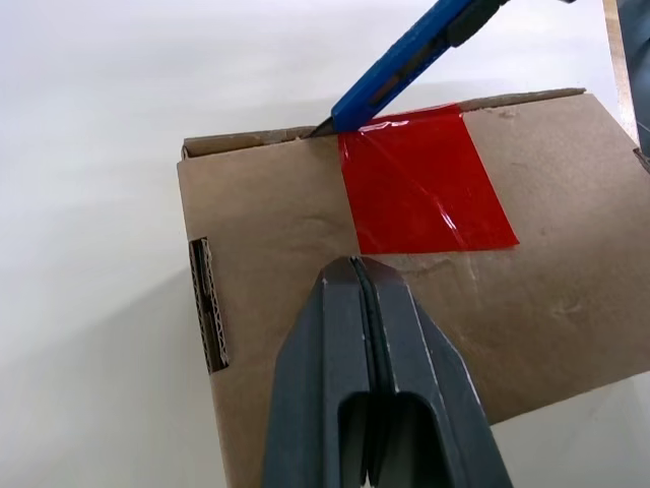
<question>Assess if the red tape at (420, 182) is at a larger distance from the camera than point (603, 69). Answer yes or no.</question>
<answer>No.</answer>
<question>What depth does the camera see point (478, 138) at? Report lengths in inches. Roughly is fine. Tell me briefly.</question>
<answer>Point (478, 138) is at a depth of 5 in.</answer>
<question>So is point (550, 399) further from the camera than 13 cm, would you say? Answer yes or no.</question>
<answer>No.</answer>
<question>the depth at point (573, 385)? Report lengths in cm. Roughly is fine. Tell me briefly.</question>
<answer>In this image, the depth of point (573, 385) is roughly 10 cm.</answer>
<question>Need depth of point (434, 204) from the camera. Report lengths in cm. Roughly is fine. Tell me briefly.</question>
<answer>Point (434, 204) is at a depth of 12 cm.</answer>
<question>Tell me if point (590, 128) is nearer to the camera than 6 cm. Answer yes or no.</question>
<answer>No.</answer>
